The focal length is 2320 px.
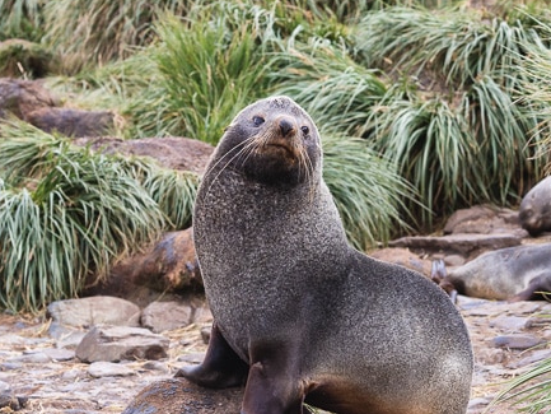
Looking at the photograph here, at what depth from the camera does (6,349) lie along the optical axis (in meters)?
13.0

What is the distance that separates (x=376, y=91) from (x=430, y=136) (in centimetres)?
99

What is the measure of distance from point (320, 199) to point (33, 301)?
689 cm

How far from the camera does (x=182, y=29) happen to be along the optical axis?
61.6 feet

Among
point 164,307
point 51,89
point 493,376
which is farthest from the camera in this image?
point 51,89

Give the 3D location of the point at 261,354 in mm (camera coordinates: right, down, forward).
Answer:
(-45, 470, 7369)

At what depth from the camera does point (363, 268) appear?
784 cm

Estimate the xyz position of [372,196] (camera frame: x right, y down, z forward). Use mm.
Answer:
(673, -71, 16110)

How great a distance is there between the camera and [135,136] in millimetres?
18310

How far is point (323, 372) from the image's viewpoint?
7.52m

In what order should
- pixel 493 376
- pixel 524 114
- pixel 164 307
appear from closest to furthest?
pixel 493 376 → pixel 164 307 → pixel 524 114

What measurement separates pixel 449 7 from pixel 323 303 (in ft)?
44.8

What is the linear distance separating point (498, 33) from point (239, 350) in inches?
422

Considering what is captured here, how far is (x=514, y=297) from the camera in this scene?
546 inches

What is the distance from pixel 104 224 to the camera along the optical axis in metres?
14.7

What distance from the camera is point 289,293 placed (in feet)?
24.6

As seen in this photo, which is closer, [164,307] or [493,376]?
[493,376]

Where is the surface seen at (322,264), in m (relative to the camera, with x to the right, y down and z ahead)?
(0.16, 0.19, 7.68)

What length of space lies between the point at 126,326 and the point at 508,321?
7.52ft

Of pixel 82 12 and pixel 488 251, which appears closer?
pixel 488 251

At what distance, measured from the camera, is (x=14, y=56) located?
2363cm

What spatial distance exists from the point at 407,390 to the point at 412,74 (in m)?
11.3

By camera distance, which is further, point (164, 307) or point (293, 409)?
point (164, 307)
